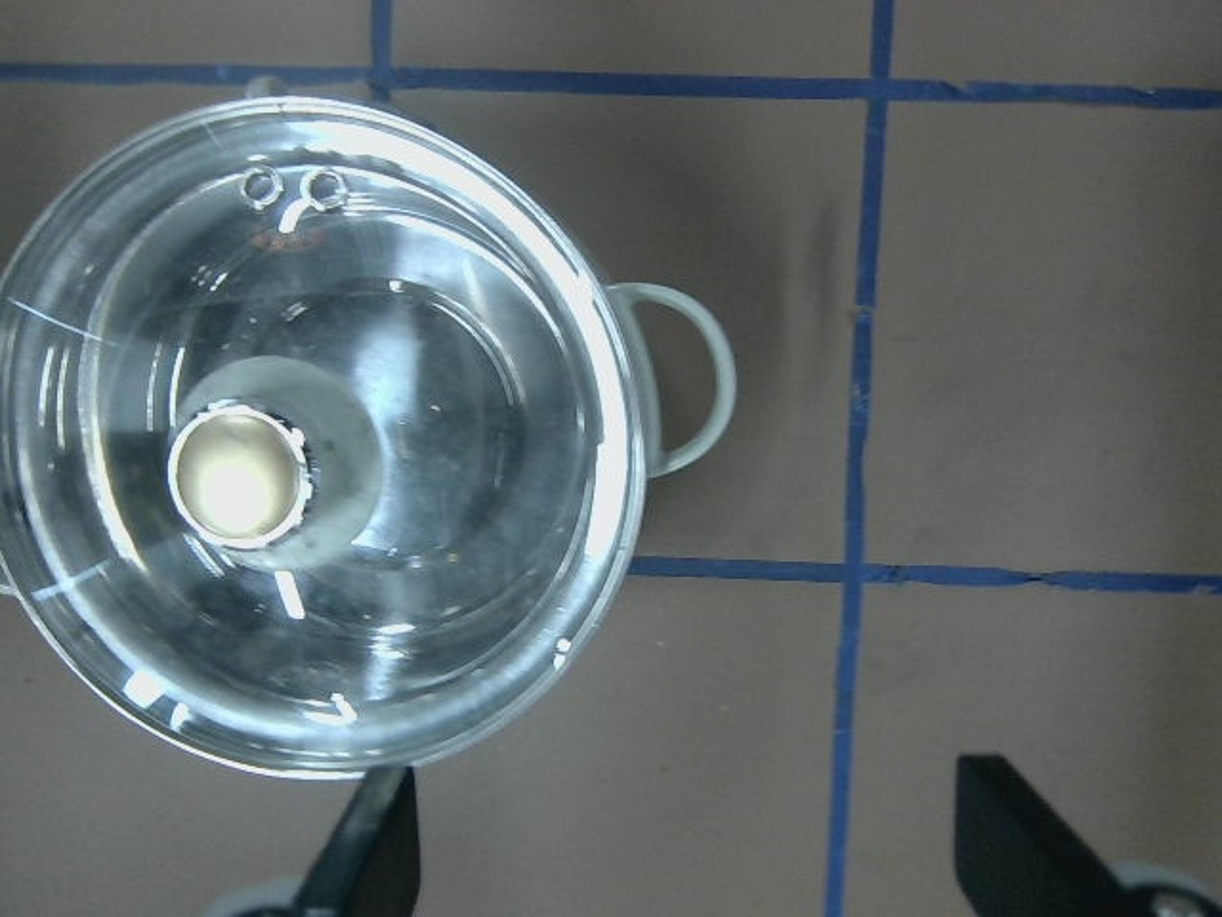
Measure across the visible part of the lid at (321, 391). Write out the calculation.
Actual size ≈ 24.0 cm
Opposite edges: (321, 102), (321, 774)
Size in pixels = 774 - 102 = 672 px
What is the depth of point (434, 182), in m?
0.32
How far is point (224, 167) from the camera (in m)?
0.32
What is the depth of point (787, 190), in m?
0.43
